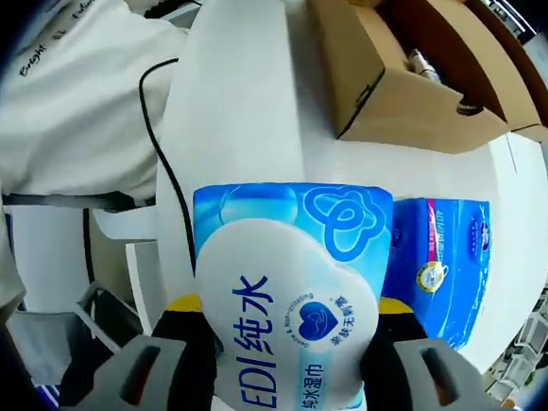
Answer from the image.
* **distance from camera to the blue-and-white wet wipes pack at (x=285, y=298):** 2.5 in
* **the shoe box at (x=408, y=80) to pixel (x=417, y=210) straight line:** 2.8 in
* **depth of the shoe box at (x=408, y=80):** 2.7 in
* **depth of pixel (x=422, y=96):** 3.0 in
